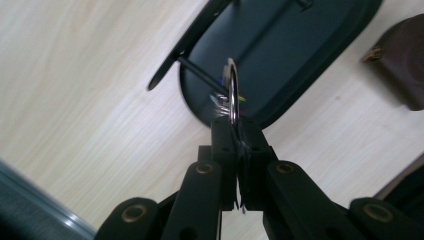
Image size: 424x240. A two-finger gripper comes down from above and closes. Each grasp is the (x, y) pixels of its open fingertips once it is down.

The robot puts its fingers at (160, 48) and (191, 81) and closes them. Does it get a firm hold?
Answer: No

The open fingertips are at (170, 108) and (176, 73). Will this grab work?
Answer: No

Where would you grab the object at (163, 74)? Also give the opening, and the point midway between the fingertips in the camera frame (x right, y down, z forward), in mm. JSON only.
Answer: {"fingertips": [[173, 42], [179, 87]], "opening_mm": 40, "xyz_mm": [-32, -49, 194]}

